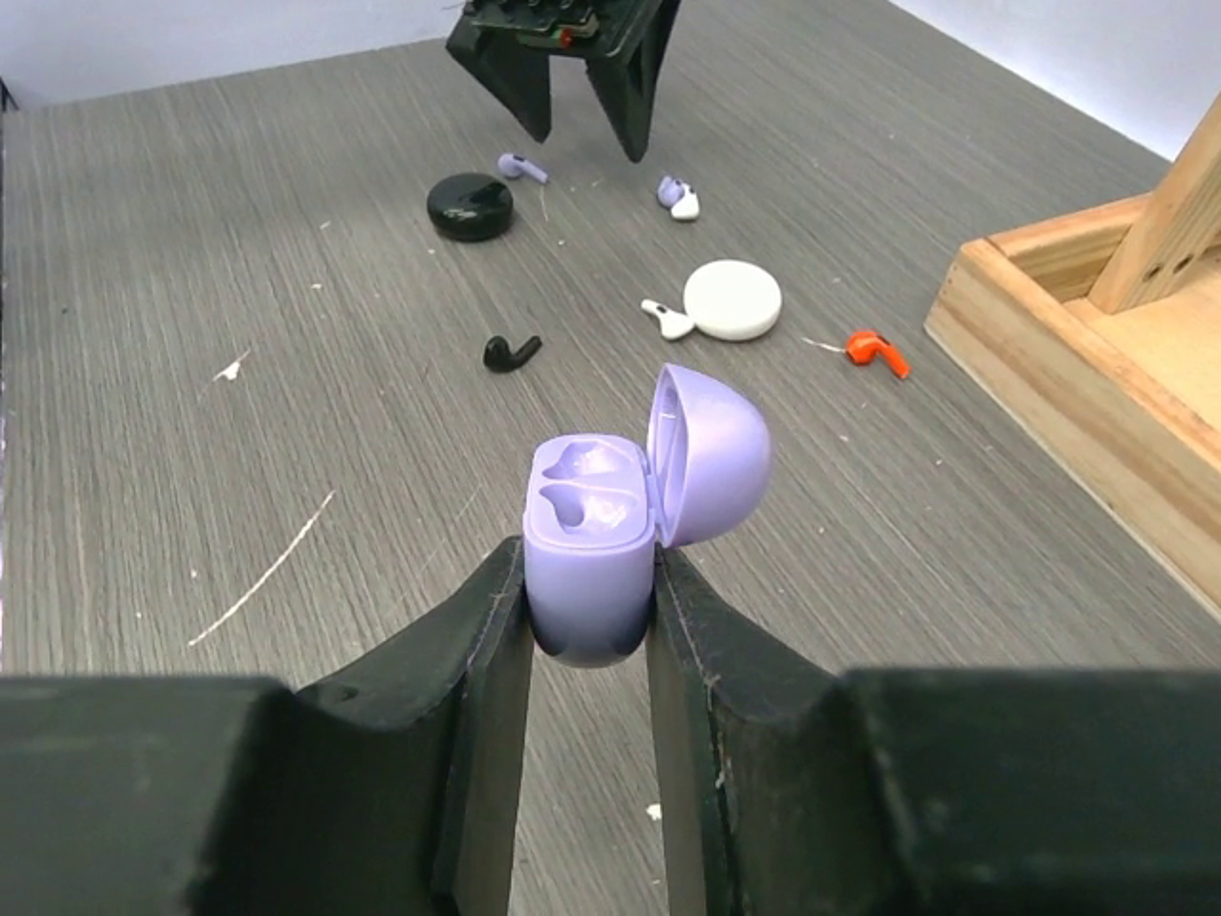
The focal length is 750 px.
<question>Would pushing the black earbud seen at (498, 357) to the right, as seen from the camera, move it toward the round white disc?</question>
<answer>yes</answer>
<question>If the arms must not cross, with one working from the image's left and the other from its right, which object goes to the right arm, the round white disc or the black earbud seen at (498, 357)?</question>
<answer>the round white disc</answer>
